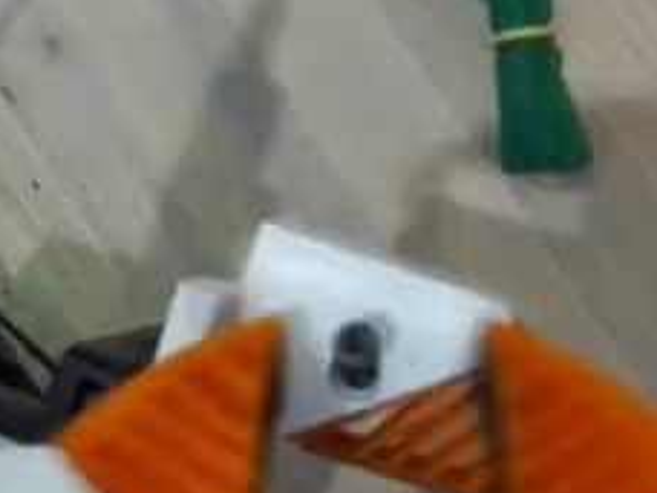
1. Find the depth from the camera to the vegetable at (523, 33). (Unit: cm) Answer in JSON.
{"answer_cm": 33.9}
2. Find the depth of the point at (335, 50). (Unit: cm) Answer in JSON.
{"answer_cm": 37.8}
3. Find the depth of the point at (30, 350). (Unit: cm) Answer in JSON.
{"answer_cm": 41.6}
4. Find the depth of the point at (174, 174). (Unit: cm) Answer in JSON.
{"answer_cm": 39.8}
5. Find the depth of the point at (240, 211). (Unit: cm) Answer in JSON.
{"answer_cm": 39.3}
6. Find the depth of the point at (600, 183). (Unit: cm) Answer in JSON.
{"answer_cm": 35.9}
